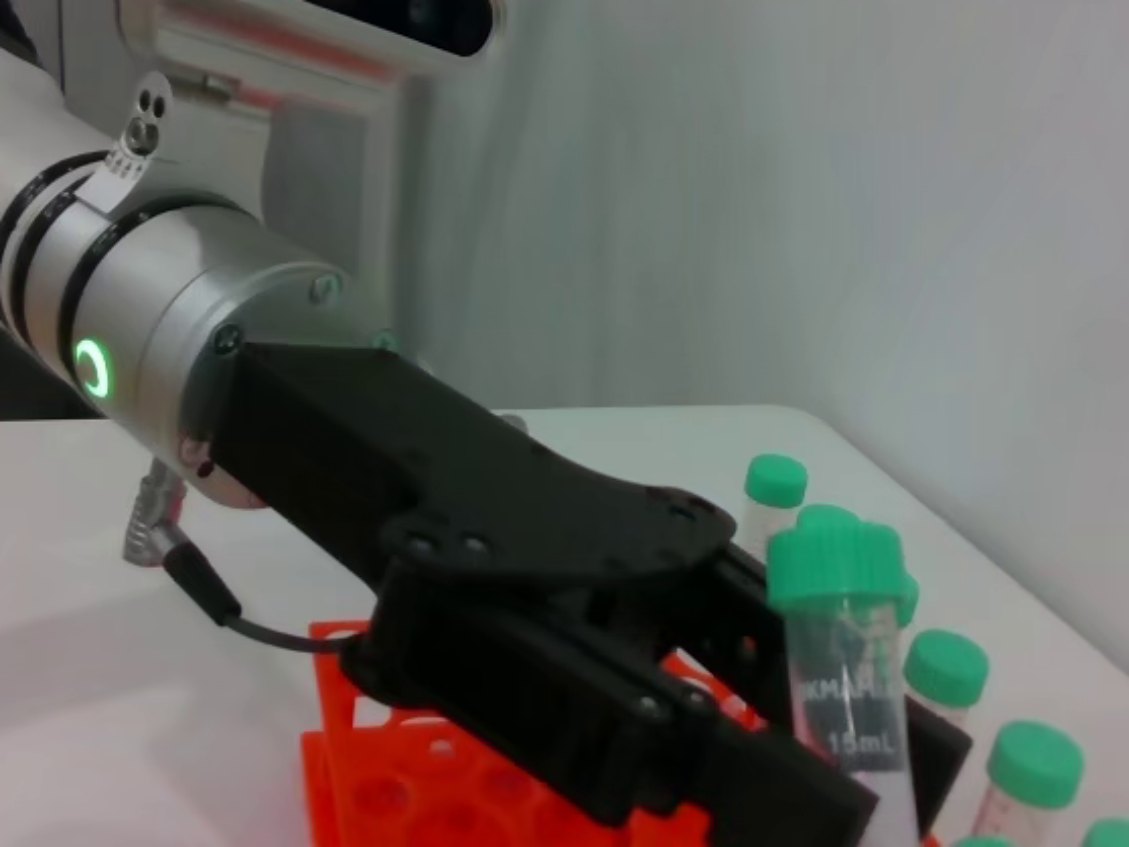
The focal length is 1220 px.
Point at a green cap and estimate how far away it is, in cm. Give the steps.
Pixel: (1036, 760)
Edges: (1021, 801), (1051, 728)
Apparent span = sqrt((1051 - 1021)^2 + (801 - 728)^2) = 79 px
Actual span ≈ 2.0 cm
Depth = focal length * actual span / apparent span = 1220 * 2.0 / 79 = 30.9 cm
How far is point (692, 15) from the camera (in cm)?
90.4
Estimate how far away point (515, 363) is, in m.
1.25
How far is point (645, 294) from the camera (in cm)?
98.2
